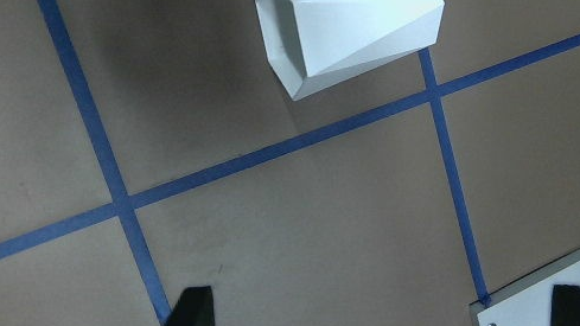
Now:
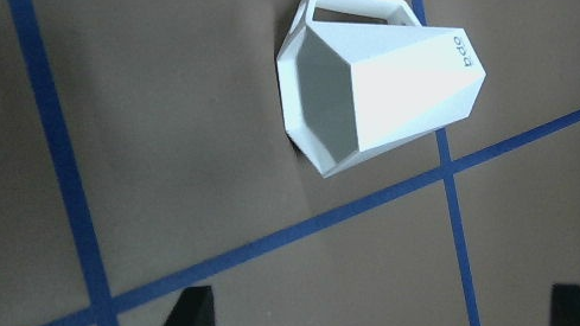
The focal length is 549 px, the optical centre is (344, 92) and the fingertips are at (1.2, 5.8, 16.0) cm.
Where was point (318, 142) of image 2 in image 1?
[294, 71]
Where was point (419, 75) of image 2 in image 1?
[368, 7]
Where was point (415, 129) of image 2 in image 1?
[373, 56]
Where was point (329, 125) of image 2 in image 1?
[296, 56]
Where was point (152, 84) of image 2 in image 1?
[146, 27]
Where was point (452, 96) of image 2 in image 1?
[408, 25]
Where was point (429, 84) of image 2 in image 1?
[379, 15]
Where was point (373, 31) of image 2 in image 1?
out of view
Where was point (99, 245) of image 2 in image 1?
[114, 155]
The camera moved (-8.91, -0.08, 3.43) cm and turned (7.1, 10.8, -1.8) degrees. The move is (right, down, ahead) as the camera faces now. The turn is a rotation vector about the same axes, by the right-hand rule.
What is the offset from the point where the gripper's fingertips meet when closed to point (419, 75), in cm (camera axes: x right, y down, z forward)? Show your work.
In image 1: (368, 7)
Lens distortion: small
Without the rotation = (368, 7) rotated by (-7.1, -10.8, 1.8) degrees = (266, 75)
Shift in x = 266 - 419 = -153 px
Pixels from centre = 266 - 344 = -78 px
Depth = (focal length * move right - pixels from centre * move ahead) / shift = (549 * (-8.91) - (-78) * 3.43) / (-153) = (-4891.59 - (-267.54)) / (-153) = -4624.05 / (-153) = 30.2 cm
Right of the camera = (x - centre x) * depth / focal length = (419 - 344) * 30.2 / 549 = 4.1 cm
Down from the camera = (y - centre y) * depth / focal length = (75 - 92) * 30.2 / 549 = -0.9 cm
Offset = (right, down, depth) - fingertips = (4.1, -0.9, 30.2) - (1.2, 5.8, 16.0) = (2.9, -6.7, 14.2) cm
Is that point where the fingertips would close? no
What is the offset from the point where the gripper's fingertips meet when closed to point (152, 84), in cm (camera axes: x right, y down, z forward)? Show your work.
In image 1: (146, 27)
Lens distortion: small
Without the rotation = (146, 27) rotated by (-7.1, -10.8, 1.8) degrees = (22, 84)
Shift in x = 22 - 152 = -130 px
Pixels from centre = 22 - 344 = -322 px
Depth = (focal length * move right - pixels from centre * move ahead) / shift = (549 * (-8.91) - (-322) * 3.43) / (-130) = (-4891.59 - (-1104.46)) / (-130) = -3787.13 / (-130) = 29.1 cm
Right of the camera = (x - centre x) * depth / focal length = (152 - 344) * 29.1 / 549 = -10.2 cm
Down from the camera = (y - centre y) * depth / focal length = (84 - 92) * 29.1 / 549 = -0.4 cm
Offset = (right, down, depth) - fingertips = (-10.2, -0.4, 29.1) - (1.2, 5.8, 16.0) = (-11.4, -6.2, 13.1) cm
Is that point where the fingertips would close? no
